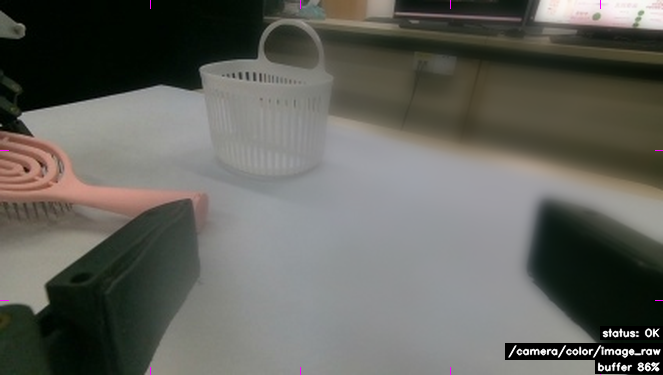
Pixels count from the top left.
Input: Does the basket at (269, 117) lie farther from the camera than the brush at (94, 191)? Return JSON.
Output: {"result": true}
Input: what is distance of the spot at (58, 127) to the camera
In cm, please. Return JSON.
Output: {"result_cm": 43.8}
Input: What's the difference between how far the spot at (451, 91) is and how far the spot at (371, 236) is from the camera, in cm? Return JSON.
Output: {"result_cm": 116.1}
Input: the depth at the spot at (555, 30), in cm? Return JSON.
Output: {"result_cm": 146.5}
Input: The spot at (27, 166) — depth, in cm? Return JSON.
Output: {"result_cm": 25.7}
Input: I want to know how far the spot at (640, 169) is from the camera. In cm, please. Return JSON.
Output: {"result_cm": 125.7}
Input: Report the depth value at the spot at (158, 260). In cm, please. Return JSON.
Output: {"result_cm": 6.8}
